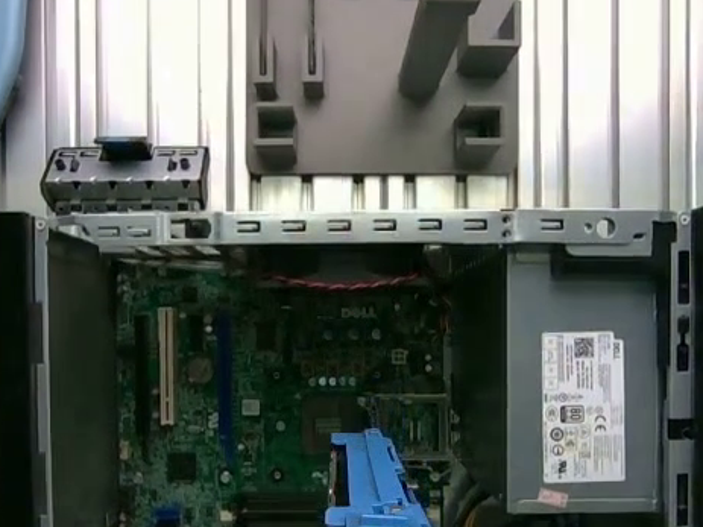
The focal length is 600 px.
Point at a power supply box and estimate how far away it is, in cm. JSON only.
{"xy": [580, 383], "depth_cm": 30.8}
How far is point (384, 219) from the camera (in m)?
0.291
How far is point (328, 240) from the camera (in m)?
0.290
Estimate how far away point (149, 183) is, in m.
0.330
